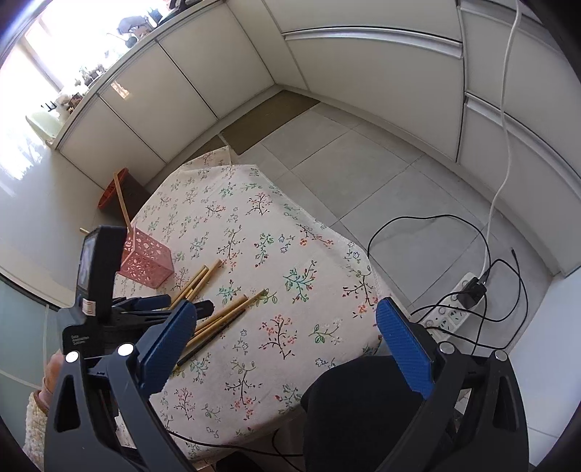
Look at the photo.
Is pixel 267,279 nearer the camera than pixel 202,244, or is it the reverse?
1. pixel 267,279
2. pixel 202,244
1.
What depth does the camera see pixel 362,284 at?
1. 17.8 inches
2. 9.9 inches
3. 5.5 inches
2.
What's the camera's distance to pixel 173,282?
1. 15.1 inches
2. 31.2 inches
1.
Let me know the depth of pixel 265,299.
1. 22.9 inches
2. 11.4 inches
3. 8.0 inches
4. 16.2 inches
2.
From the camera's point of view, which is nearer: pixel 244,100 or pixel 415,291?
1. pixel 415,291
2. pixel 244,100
1.
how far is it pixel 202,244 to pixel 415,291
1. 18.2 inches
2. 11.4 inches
1.
